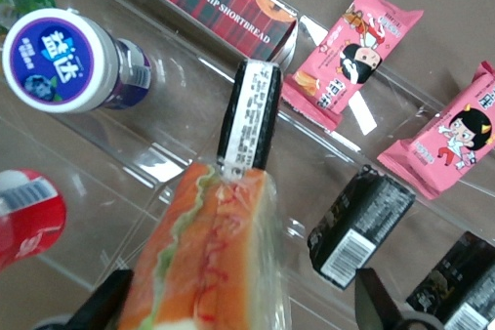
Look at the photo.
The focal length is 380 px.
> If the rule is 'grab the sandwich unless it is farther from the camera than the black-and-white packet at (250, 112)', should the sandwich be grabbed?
yes
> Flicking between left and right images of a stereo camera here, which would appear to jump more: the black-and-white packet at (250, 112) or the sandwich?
the sandwich
